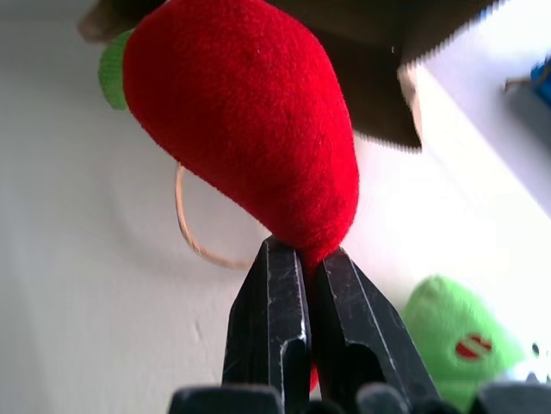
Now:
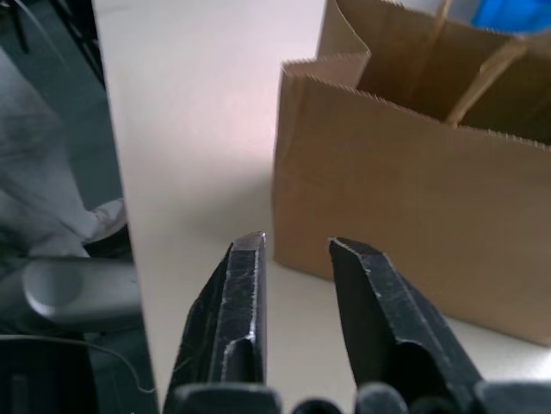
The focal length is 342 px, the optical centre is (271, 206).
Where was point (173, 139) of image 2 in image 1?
out of view
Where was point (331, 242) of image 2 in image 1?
on the gripper
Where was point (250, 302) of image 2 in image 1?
on the gripper
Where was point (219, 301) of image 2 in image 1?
on the gripper
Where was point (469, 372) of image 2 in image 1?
on the gripper
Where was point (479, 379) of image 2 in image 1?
on the gripper
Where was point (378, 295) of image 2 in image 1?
on the gripper
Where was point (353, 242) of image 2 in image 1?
on the gripper
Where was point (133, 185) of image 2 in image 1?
out of view
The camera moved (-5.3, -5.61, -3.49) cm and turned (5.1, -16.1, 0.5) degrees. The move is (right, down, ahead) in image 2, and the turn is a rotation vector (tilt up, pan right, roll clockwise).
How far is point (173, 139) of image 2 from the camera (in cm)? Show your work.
Match in image 1: out of view, so can't triangulate
Depth ≈ 32.4 cm
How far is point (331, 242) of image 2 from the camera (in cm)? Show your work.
Match in image 1: it moves with the camera, so can't triangulate
Depth ≈ 9.5 cm
